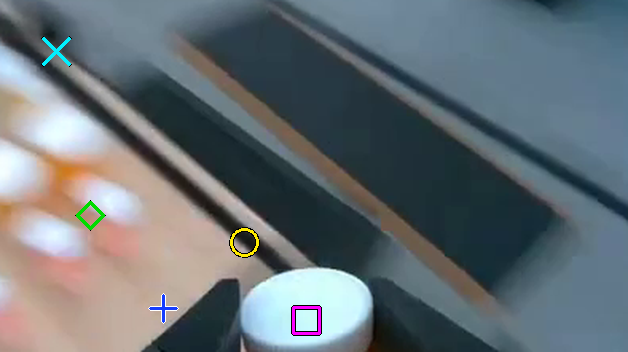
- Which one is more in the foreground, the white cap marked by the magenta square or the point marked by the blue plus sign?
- The white cap marked by the magenta square
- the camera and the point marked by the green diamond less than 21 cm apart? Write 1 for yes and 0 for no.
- 0
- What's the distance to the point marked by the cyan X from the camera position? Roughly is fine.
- 53 cm
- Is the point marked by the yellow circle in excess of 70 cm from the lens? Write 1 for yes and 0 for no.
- 0
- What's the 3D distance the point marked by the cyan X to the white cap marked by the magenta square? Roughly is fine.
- 54 cm
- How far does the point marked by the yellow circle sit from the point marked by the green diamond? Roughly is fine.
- 12 cm
